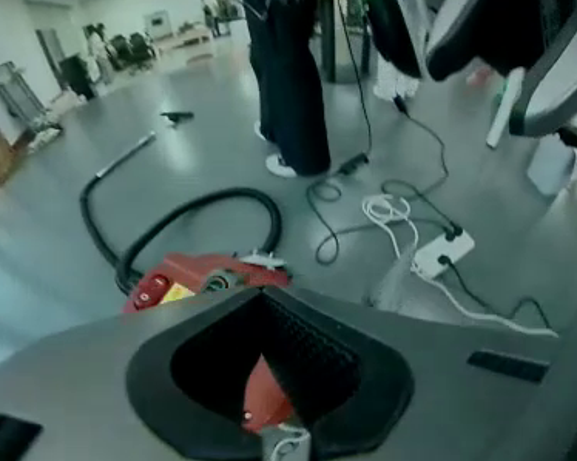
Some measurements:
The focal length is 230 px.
**depth from camera for the point at 127,156
I need it in meters. Answer in JSON.**
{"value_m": 1.206}

**Let me know the depth of the point at 85,219. I need it in meters. Answer in JSON.**
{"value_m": 0.876}

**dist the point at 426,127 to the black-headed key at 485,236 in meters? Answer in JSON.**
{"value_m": null}

**Let me know the depth of the vacuum at 187,279. I need it in meters. Answer in JSON.**
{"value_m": 0.314}

